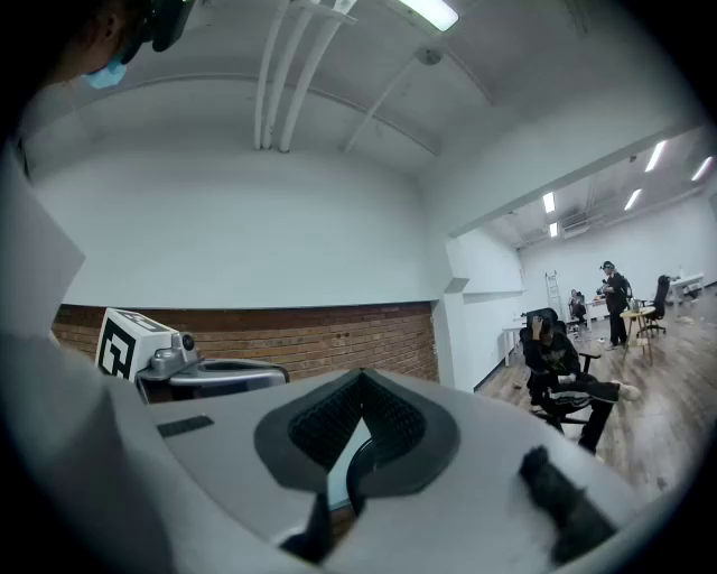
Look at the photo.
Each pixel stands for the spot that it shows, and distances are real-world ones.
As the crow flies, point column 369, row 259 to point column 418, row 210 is 3.7 ft.
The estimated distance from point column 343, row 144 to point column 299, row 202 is 3.2 ft.
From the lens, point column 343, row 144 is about 5.1 ft away.
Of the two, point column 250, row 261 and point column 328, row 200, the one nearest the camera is point column 250, row 261.
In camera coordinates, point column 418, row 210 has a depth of 6.6 ft.
